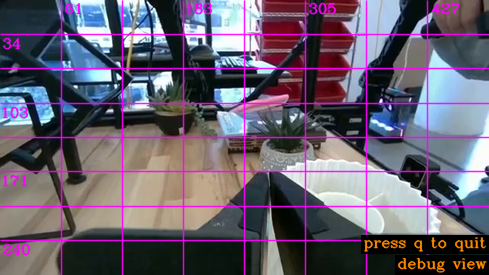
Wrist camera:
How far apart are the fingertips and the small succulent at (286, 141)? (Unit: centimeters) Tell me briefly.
Roughly 32.9 centimeters.
